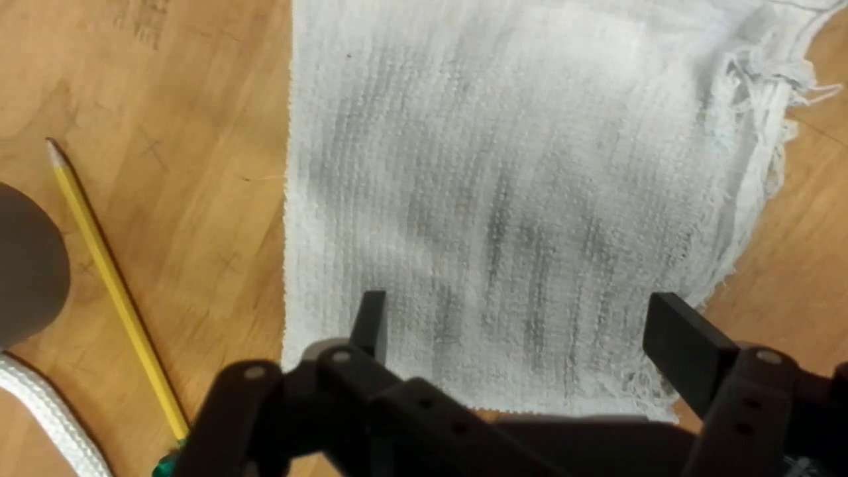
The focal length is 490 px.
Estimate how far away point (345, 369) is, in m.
0.110
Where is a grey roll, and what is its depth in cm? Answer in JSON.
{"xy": [30, 264], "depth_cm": 24.4}
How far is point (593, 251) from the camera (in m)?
0.225
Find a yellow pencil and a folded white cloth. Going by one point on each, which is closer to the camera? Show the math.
Yellow pencil: pixel (120, 285), depth ≈ 25.8 cm
Folded white cloth: pixel (503, 165), depth ≈ 22.3 cm
Comparison: 22.3 < 25.8
Closer: folded white cloth
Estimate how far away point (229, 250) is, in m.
0.254
